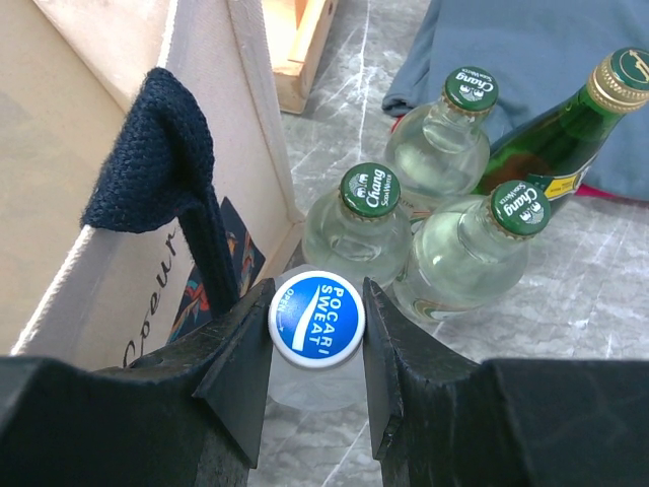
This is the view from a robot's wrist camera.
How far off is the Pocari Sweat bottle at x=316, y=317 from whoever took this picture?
12.2 cm.
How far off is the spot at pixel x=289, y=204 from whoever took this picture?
30.9 cm.
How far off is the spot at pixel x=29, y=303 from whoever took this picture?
28.4 cm.
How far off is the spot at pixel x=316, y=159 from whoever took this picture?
37.0 cm.
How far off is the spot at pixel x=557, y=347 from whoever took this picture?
32.2 cm.
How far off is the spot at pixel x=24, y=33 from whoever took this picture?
19.8 cm.
